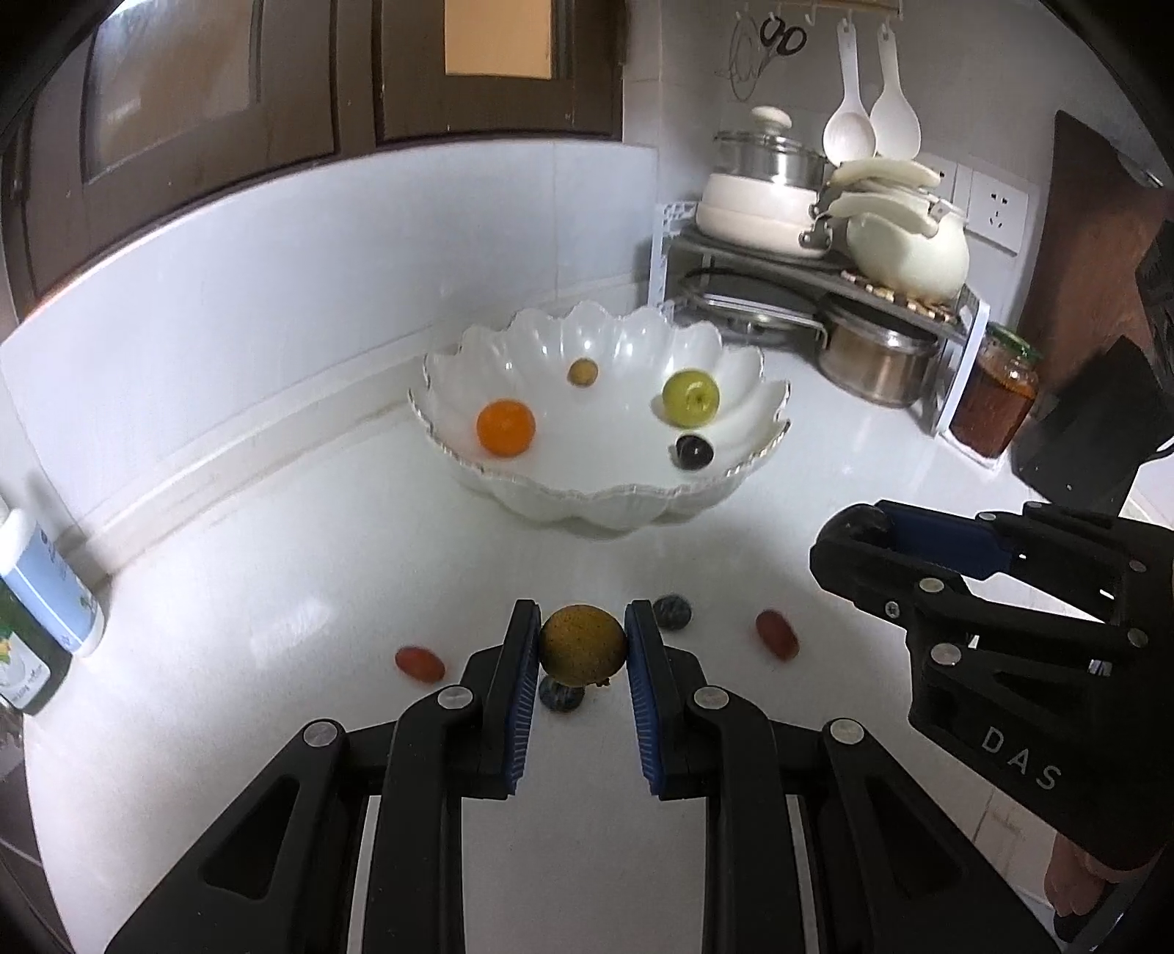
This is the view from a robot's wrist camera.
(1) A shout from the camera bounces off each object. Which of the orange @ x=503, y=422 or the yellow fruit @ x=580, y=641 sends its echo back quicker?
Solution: The yellow fruit.
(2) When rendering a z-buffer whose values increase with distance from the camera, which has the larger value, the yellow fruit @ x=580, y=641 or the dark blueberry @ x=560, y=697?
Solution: The dark blueberry.
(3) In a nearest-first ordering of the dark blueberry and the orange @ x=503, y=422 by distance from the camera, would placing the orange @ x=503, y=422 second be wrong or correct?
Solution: Correct.
